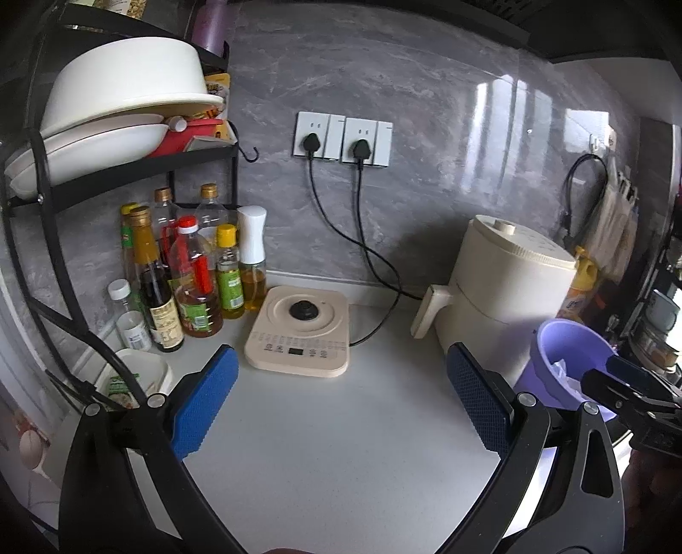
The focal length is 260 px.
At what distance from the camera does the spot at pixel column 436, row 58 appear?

~34.7 cm

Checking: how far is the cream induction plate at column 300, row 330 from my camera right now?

~45.2 cm

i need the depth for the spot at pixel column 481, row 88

~36.8 cm

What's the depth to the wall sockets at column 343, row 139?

~43.3 cm

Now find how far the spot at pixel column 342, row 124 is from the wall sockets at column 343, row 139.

~2.8 cm

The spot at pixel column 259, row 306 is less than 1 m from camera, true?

yes

